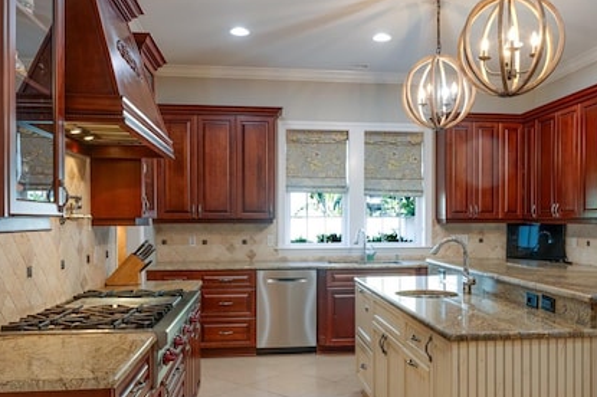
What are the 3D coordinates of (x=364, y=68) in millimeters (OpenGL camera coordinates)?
(733, 1420, -6017)

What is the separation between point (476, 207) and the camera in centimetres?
600

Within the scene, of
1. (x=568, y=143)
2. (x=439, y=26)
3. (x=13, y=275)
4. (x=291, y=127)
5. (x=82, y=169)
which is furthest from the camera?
(x=291, y=127)

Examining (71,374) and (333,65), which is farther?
(333,65)

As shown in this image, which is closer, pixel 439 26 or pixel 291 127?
pixel 439 26

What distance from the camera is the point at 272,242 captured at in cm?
611

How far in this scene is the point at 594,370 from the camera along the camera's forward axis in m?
2.24

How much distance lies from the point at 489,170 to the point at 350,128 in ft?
5.41

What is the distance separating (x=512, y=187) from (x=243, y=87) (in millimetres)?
3229

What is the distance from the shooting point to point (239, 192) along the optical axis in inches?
228

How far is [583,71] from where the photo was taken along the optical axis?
550cm

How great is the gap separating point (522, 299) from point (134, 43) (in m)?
2.65

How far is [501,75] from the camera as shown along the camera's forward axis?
272cm

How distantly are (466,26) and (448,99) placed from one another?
1077 mm

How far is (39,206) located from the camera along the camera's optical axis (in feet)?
6.47

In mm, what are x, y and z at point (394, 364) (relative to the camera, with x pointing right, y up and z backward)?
(561, -966, -3085)

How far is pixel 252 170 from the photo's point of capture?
5808mm

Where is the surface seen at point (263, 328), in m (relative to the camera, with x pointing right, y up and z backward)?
(-0.35, -1.33, -5.50)

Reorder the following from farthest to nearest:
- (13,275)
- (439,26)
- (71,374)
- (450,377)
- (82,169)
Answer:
(439,26), (82,169), (13,275), (450,377), (71,374)

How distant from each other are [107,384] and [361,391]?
295 cm

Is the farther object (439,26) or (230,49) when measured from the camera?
(230,49)

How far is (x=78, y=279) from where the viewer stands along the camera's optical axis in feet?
11.6

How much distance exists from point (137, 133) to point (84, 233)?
1.28m
